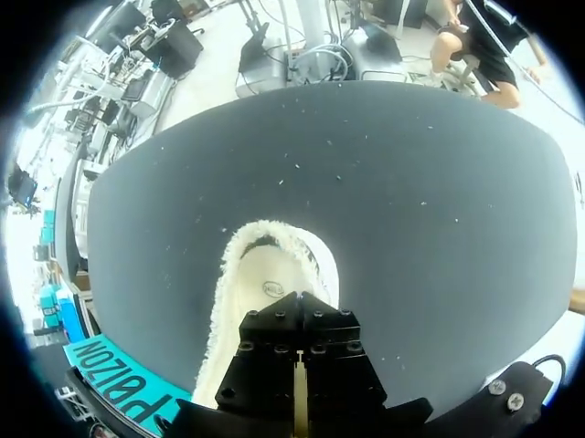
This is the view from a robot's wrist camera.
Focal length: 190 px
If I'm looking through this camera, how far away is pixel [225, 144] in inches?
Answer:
6.8 inches
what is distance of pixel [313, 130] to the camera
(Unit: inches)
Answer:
6.2 inches
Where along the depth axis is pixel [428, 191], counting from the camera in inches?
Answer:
5.3 inches
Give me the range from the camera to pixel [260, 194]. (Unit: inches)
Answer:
6.3 inches
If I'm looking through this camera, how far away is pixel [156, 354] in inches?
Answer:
7.1 inches
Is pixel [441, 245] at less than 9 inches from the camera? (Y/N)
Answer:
Y
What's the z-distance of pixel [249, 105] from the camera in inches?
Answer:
6.8 inches
